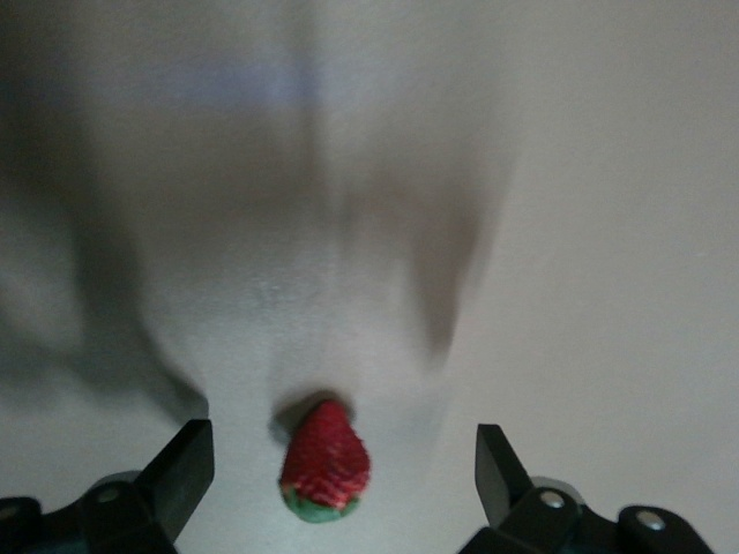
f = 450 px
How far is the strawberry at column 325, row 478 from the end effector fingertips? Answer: Looks like 21 millimetres.
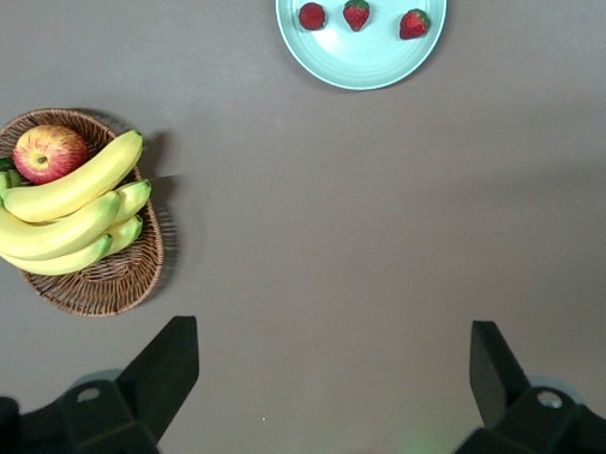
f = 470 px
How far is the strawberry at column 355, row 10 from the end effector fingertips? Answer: Looks like 442 millimetres.
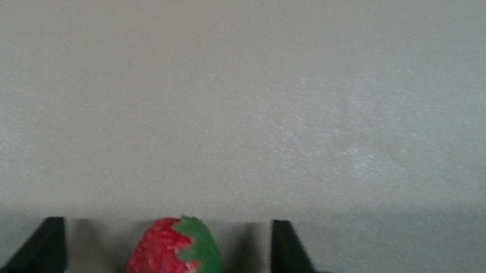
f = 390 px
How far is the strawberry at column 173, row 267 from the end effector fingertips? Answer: Looks like 38 millimetres.
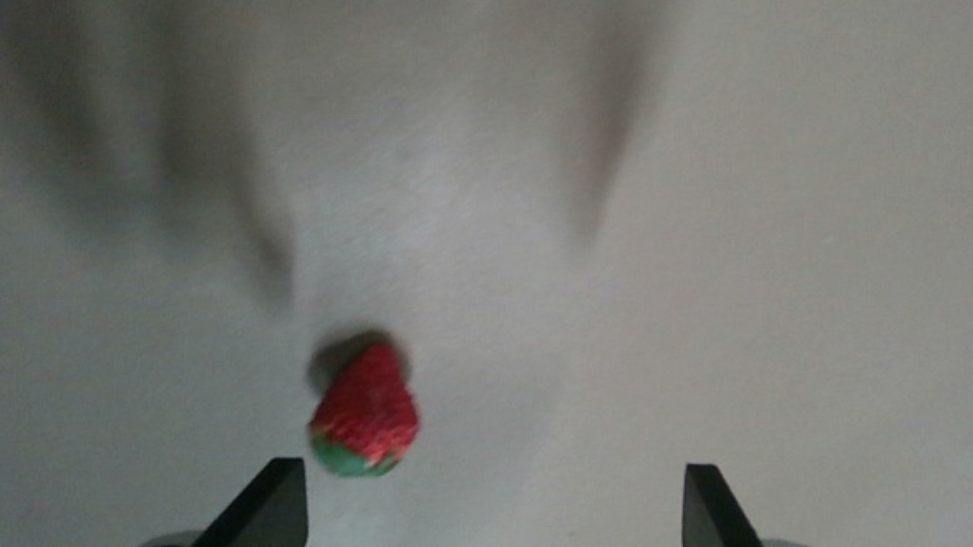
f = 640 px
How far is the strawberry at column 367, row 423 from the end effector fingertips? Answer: Looks like 44 millimetres.
